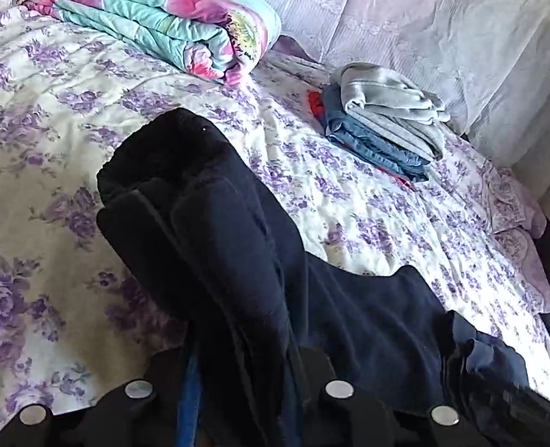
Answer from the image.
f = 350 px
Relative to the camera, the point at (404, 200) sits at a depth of 582 millimetres.
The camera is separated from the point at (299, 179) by 418 millimetres.
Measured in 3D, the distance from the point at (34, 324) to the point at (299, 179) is 335 millimetres.
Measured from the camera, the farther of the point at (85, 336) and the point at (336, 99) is the point at (336, 99).
